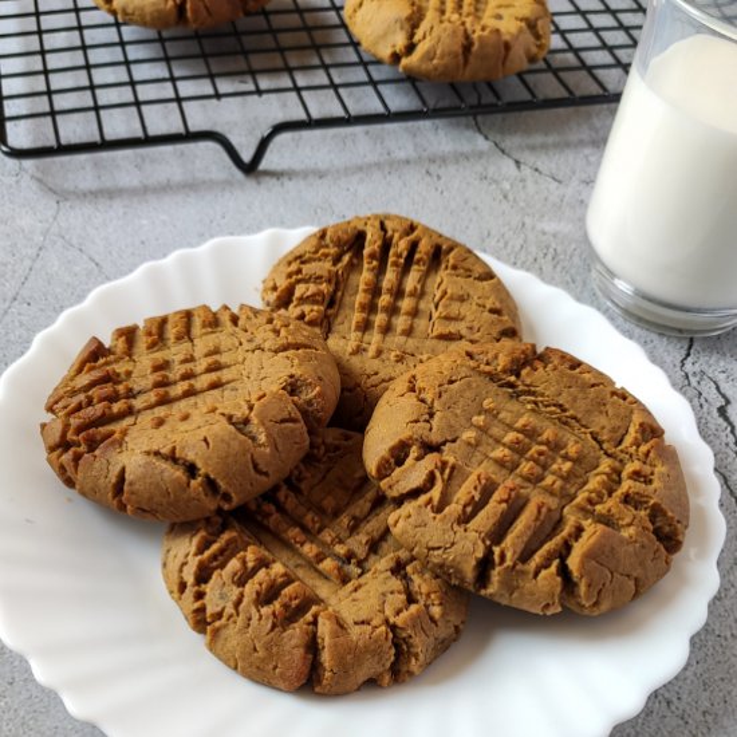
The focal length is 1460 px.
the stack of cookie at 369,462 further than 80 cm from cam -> no
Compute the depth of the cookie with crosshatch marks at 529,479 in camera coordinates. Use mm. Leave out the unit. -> 320
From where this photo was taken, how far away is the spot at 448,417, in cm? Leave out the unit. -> 32.8
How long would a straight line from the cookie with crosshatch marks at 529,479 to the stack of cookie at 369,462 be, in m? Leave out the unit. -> 0.036
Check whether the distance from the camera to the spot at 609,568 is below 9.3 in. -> no
